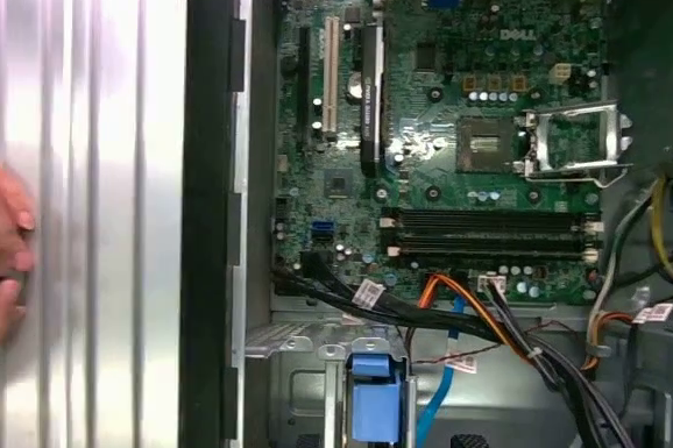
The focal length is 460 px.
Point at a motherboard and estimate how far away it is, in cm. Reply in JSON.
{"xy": [411, 177], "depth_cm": 34.9}
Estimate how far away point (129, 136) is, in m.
0.377
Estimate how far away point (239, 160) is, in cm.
20.1
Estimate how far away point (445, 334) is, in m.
0.310
